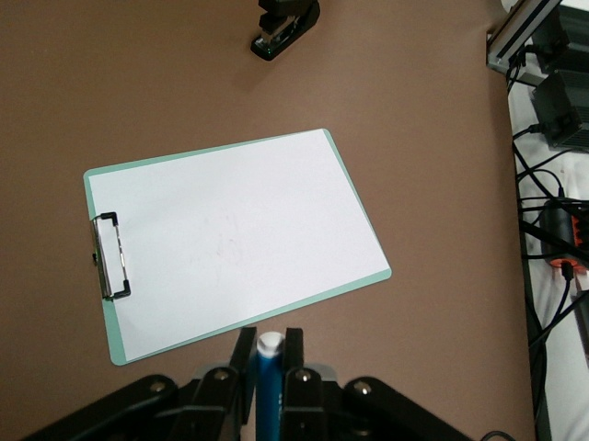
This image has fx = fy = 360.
How far does the marker seen at x=269, y=390 lie from the point of view of this shot?
Options: 0.66 m | 0.32 m | 0.07 m | 0.15 m
0.15 m
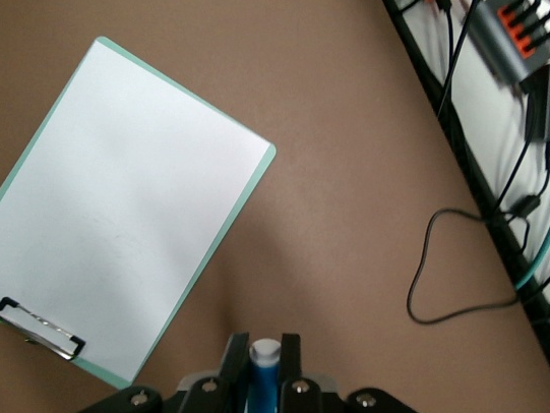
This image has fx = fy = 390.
How far does the blue marker seen at x=262, y=397 lie from the point of view of this shot?
Options: 0.07 m | 0.15 m
0.15 m
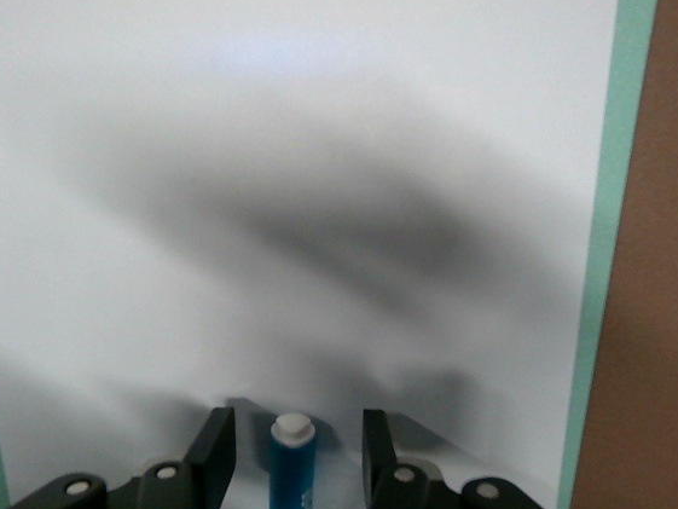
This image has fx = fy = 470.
How far does the blue marker seen at x=291, y=489 lie from the point of view of this shot?
Options: 0.16 m | 0.29 m
0.16 m
